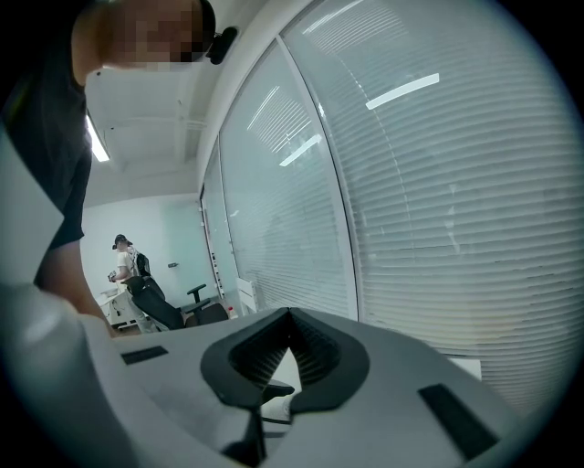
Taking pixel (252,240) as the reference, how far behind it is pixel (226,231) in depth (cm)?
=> 37.0 cm
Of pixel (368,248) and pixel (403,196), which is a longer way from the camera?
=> Pixel (368,248)
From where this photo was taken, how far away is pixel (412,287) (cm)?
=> 26.8 cm
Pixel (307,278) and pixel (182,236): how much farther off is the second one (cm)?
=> 172.7 cm
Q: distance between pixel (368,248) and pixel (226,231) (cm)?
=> 119.6 cm
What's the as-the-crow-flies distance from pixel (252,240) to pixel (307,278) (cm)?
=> 46.1 cm
